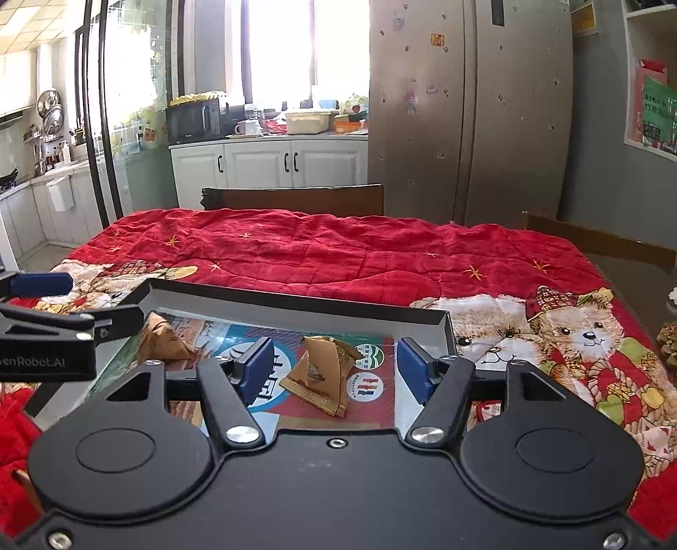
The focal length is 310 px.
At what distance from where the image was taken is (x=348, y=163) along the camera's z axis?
1672 millimetres

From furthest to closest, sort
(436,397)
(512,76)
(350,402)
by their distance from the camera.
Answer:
1. (512,76)
2. (350,402)
3. (436,397)

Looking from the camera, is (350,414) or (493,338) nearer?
(350,414)

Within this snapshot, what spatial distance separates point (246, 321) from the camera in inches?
11.85

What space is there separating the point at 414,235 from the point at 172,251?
38.6cm

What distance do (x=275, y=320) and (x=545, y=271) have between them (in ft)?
1.242

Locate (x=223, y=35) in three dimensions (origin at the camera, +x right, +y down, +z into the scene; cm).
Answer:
(-83.1, -169.5, 174.6)

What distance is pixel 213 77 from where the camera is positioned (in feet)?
6.309

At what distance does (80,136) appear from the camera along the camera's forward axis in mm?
2393

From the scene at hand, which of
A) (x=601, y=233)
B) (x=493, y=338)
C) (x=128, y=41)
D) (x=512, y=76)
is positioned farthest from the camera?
(x=128, y=41)

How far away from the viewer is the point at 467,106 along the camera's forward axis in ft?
3.585

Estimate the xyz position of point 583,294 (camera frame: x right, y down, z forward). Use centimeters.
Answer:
(33.5, 3.8, 33.0)

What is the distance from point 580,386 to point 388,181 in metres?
1.210

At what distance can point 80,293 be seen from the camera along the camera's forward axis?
0.354 m

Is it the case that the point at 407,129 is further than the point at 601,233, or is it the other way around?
the point at 407,129

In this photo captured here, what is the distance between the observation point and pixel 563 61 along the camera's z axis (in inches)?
34.06

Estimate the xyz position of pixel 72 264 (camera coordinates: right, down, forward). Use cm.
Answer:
(-47.5, -0.4, 41.9)

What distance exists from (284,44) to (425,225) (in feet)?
6.775

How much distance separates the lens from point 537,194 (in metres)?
1.176

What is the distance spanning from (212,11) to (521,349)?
267.2 centimetres

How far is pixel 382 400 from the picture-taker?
0.732ft

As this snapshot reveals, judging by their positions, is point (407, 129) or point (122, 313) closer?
point (122, 313)

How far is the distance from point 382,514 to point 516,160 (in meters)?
1.427
